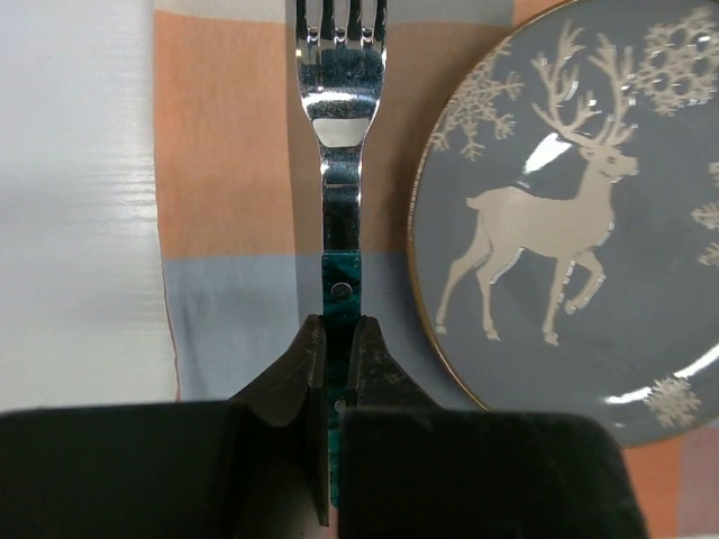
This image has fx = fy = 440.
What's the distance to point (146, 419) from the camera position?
3.4 centimetres
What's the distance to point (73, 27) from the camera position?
18.2 centimetres
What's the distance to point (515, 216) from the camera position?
20.5 centimetres
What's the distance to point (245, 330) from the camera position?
20.7 centimetres
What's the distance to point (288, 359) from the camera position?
10.3 centimetres
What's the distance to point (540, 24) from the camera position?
18.4 centimetres
